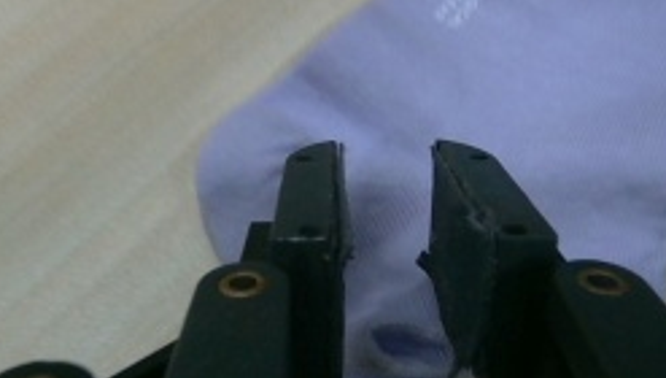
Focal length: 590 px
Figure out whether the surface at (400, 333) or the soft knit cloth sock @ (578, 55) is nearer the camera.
surface at (400, 333)

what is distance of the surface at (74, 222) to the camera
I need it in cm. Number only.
12.9

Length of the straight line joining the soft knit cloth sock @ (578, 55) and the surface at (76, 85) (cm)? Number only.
12.1

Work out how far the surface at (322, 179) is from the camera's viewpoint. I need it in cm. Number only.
8.7

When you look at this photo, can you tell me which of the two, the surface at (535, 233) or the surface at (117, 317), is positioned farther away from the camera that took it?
surface at (117, 317)

